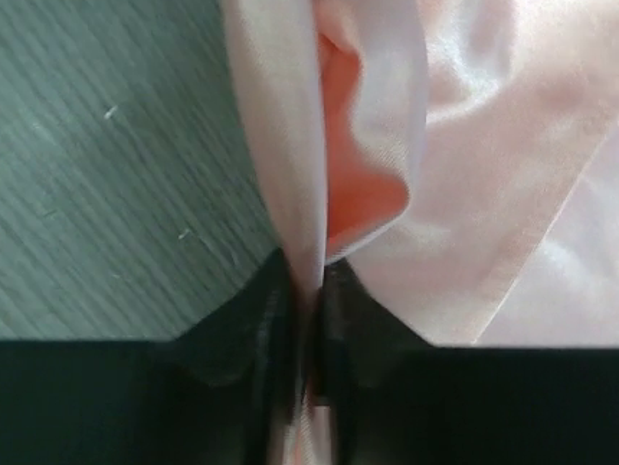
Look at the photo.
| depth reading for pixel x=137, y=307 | 14.7 cm |
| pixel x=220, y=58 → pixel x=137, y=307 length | 6.7 cm |
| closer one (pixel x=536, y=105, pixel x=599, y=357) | pixel x=599, y=357 |
